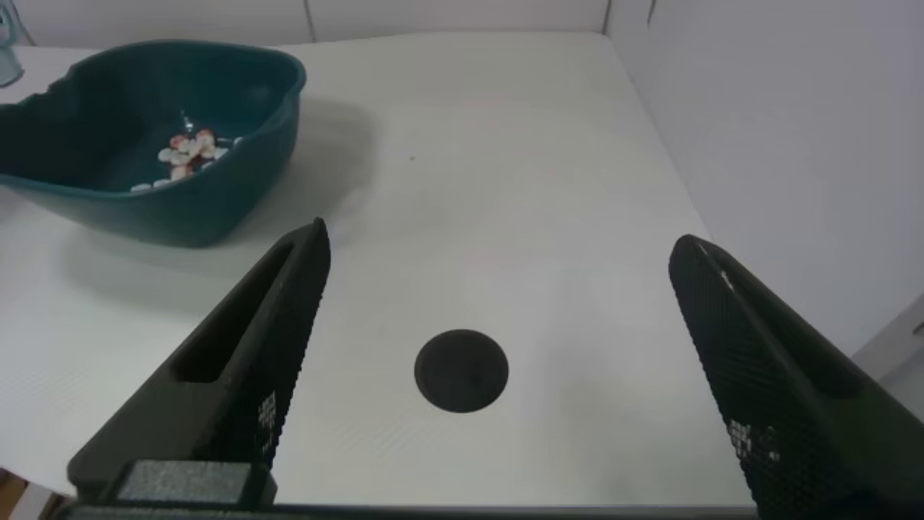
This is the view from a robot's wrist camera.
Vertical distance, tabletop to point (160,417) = 0.200 metres
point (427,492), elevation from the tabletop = 0.000 metres
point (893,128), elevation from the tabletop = 0.143 metres
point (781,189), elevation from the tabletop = 0.075 metres
